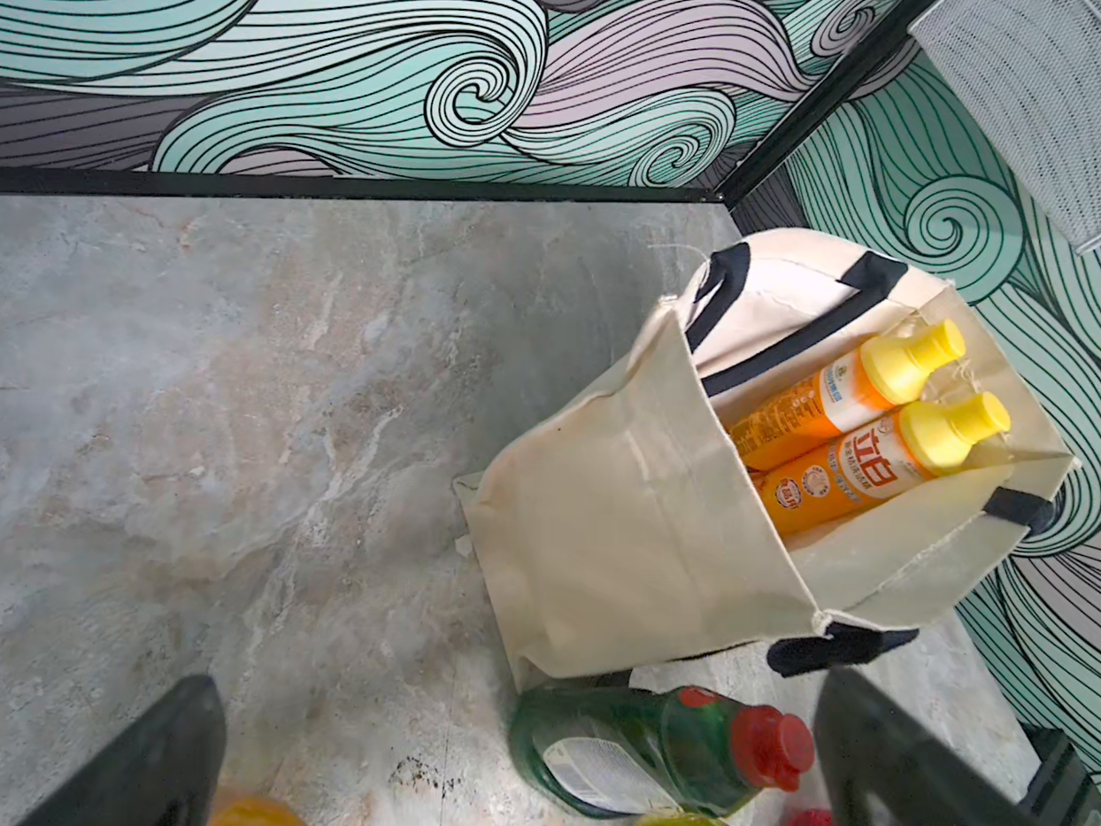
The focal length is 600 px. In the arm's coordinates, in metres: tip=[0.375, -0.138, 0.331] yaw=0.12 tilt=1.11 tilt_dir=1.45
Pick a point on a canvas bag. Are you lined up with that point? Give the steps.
Canvas bag: pixel (638, 565)
Spot straight below the gripper: (270, 752)
Gap right in the picture: about 0.145 m
Gap up in the picture: about 0.073 m
Picture right, in the arm's axes = (cos(yaw), sin(yaw)) = (cos(0.12), sin(0.12)) = (0.993, 0.120)
Picture up, in the arm's axes = (-sin(yaw), cos(yaw)) = (-0.120, 0.993)
Move = gap right * picture right + gap up * picture up = 0.145 * (0.993, 0.120) + 0.073 * (-0.120, 0.993) = (0.135, 0.090) m
Target = tip + move = (0.375, -0.138) + (0.135, 0.090) = (0.510, -0.048) m
Distance to move = sqrt(0.135^2 + 0.090^2) = 0.162 m
Lined up (within 0.02 m)? 0.162 >= 0.02, so no
